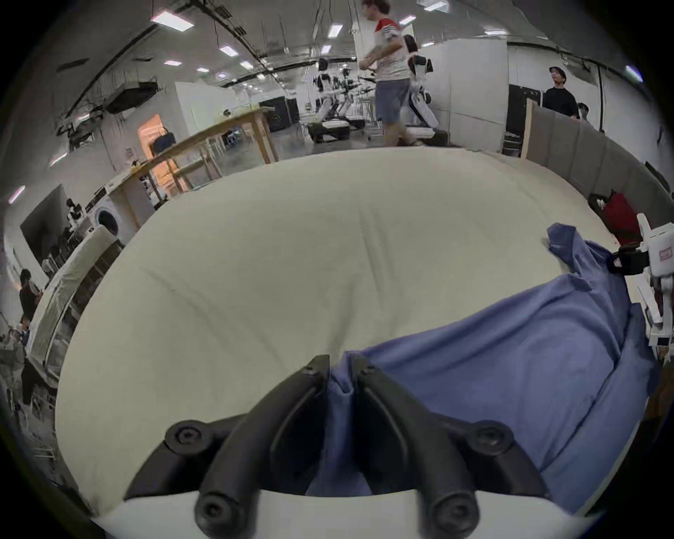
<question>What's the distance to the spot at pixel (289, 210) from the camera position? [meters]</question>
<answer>About 0.395 meters from the camera.</answer>
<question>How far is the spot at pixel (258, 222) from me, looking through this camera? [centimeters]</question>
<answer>38.1 centimeters or so.</answer>
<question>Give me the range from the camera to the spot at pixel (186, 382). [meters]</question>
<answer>About 0.164 meters.</answer>
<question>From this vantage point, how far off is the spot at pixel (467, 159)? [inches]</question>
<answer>Around 23.2 inches.</answer>
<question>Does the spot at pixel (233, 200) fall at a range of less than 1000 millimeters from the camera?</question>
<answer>Yes</answer>
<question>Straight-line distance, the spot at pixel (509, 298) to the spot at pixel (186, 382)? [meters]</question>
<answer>The distance is about 0.393 meters.</answer>
